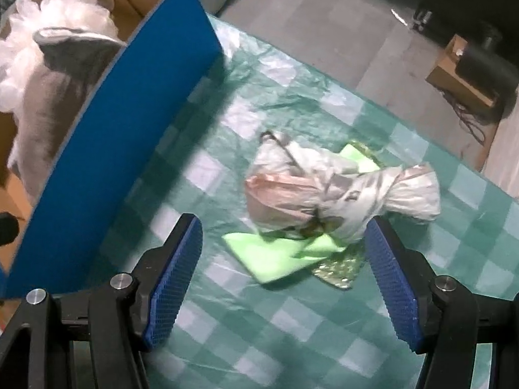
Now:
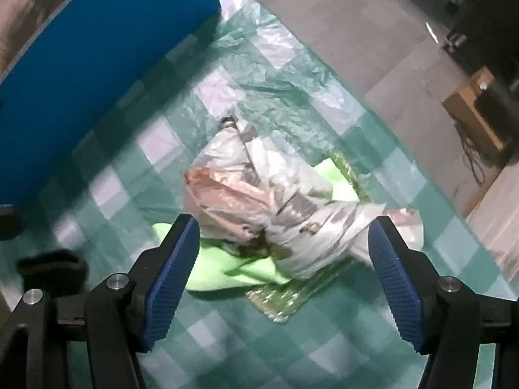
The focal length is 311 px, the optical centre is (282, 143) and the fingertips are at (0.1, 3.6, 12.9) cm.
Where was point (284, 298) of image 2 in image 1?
[344, 265]
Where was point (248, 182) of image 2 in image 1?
[295, 176]
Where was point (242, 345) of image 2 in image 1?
[321, 318]
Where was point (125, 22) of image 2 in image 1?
[153, 79]
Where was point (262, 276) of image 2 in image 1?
[322, 250]
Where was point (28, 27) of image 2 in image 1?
[71, 99]
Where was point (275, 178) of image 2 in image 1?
[316, 166]
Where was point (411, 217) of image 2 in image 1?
[424, 168]
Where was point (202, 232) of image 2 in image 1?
[268, 227]
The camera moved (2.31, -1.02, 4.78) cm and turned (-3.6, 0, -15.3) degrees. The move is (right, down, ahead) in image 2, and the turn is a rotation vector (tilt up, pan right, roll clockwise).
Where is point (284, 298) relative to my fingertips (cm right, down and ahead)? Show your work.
Same point in image 1: (344, 265)
Lens distortion: large, but it mostly cancels out here
Corrected for the turn = (344, 265) rotated by (3.6, 0, 15.3) degrees = (312, 255)
Disparity in y = 255 − 298 = -43 px
Pixels from centre = 255 − 143 = 112 px
Depth = (focal length × move down − pixels from centre × move ahead) ÷ disparity = (311 × (-1.02) − 112 × 4.78) ÷ (-43) = (-317.22 − 535.36) ÷ (-43) = -852.58 ÷ (-43) = 19.8 cm
Right of the camera ≈ 0.1 cm
Down from the camera ≈ 10.8 cm
From the fingertips = (right, down, depth) − fingertips = (0.1, 10.8, 19.8) − (0.1, 3.6, 12.9) = (0.0, 7.2, 6.9) cm
Would closing now pinch that exact spot? no
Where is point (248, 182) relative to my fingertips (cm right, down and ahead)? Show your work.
Same point in image 1: (295, 176)
Lens distortion: small
Corrected for the turn = (295, 176) rotated by (3.6, 0, 15.3) degrees = (288, 159)
Disparity in x = 288 − 248 = 40 px
Pixels from centre = 288 − 282 = 6 px
Depth = (focal length × move right − pixels from centre × move ahead) ÷ disparity = (311 × 2.31 − 6 × 4.78) ÷ 40 = (718.41 − 28.68) ÷ 40 = 689.73 ÷ 40 = 17.2 cm
Right of the camera = (x − centre x) × depth ÷ focal length = (248 − 282) × 17.2 ÷ 311 = -1.9 cm
Down from the camera = (y − centre y) × depth ÷ focal length = (182 − 143) × 17.2 ÷ 311 = 2.2 cm
From the fingertips = (right, down, depth) − fingertips = (-1.9, 2.2, 17.2) − (0.1, 3.6, 12.9) = (-2.0, -1.4, 4.3) cm
Would closing now pinch that exact spot? no
